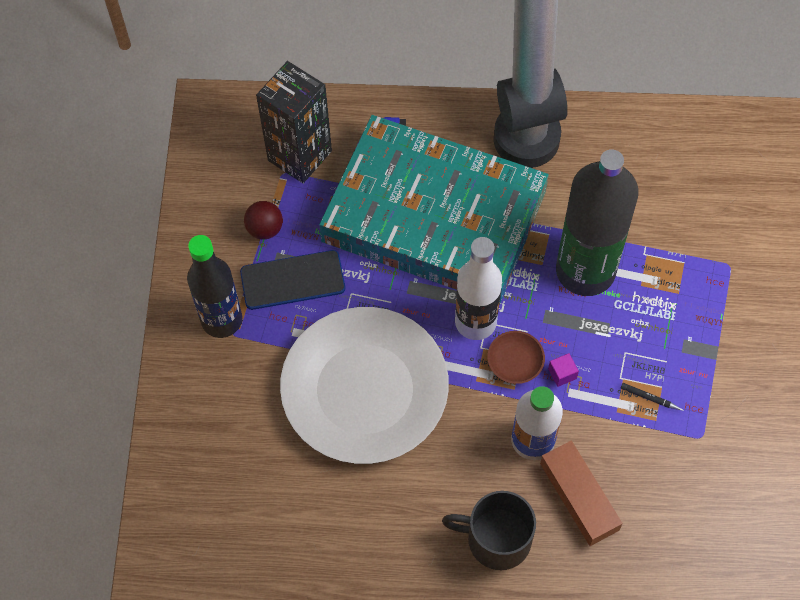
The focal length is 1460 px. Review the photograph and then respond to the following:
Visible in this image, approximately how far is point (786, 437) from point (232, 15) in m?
1.883

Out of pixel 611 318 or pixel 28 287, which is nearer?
pixel 611 318

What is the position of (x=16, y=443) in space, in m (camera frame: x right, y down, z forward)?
(-0.780, 0.292, 2.971)

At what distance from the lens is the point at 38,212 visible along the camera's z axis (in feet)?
10.487

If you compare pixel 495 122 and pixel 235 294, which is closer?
pixel 235 294

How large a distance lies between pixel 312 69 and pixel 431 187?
51.38 inches

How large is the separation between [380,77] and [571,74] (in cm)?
43.6

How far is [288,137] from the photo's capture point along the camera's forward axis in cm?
208.5

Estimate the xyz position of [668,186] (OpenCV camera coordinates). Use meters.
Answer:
(0.401, -0.169, 2.181)

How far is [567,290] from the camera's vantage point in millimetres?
2109

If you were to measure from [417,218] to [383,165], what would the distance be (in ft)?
0.331

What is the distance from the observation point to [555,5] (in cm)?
193.0

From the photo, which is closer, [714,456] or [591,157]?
[714,456]

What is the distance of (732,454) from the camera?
6.570 feet

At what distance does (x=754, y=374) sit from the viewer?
205.2 centimetres

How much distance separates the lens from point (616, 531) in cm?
195.3

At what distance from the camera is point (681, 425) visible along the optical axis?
2.020m
